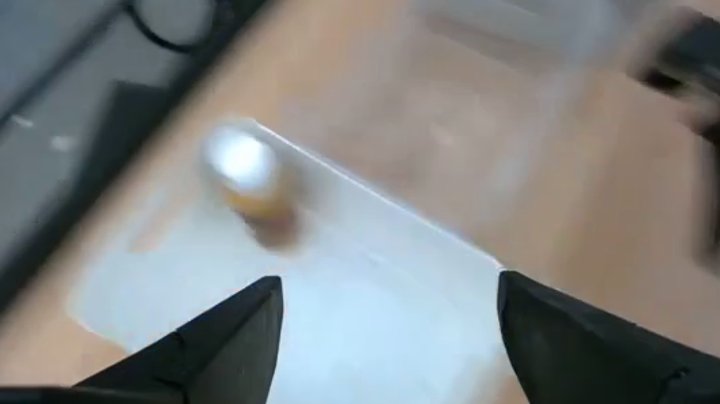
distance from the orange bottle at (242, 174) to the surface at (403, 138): 156mm
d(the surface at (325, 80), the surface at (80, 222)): 213mm
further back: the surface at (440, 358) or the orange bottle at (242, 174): the surface at (440, 358)
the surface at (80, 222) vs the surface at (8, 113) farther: the surface at (8, 113)
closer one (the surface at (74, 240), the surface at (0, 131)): the surface at (74, 240)
